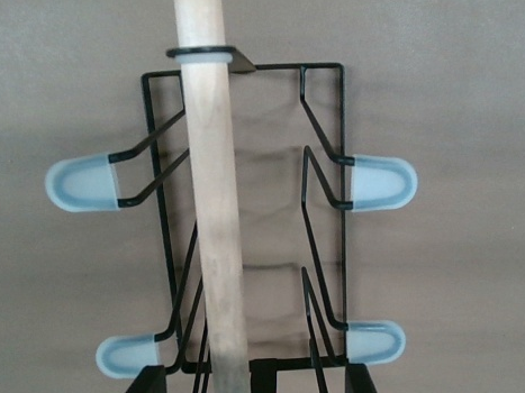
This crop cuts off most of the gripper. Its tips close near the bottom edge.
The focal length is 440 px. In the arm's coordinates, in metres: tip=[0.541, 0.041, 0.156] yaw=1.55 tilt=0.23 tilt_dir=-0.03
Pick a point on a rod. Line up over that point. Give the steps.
Rod: at (215, 192)
Where the gripper would land: (256, 382)
Error right in the picture ≈ -0.009 m
Error up in the picture ≈ 0.077 m
Picture right, in the arm's axes = (cos(yaw), sin(yaw)) = (cos(1.55), sin(1.55)) = (0.021, 1.000)
Picture up, in the arm's axes = (-sin(yaw), cos(yaw)) = (-1.000, 0.021)
Move = error right × picture right + error up × picture up = -0.009 × (0.021, 1.000) + 0.077 × (-1.000, 0.021) = (-0.077, -0.007) m
New position = tip + move = (0.541, 0.041) + (-0.077, -0.007) = (0.464, 0.034) m
Distance to move = √((-0.077)² + (-0.007)²) = 0.077 m
Lined up before moving (within 0.02 m)? 0.077 ≥ 0.02, so no
